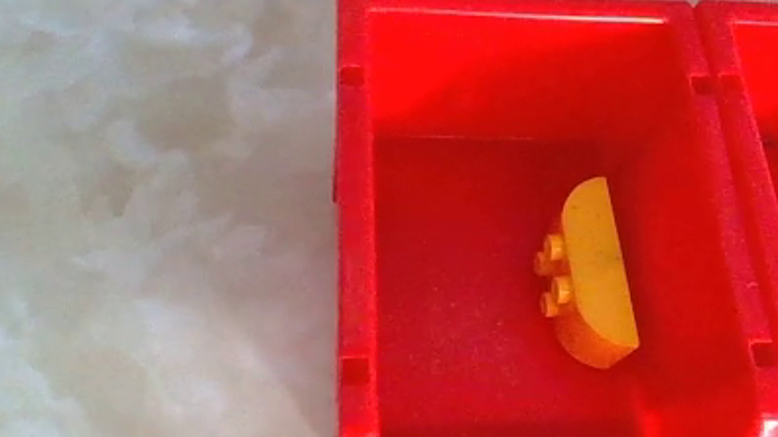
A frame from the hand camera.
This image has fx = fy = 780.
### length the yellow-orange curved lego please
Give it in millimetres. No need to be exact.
62

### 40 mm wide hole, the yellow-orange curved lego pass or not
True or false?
True.

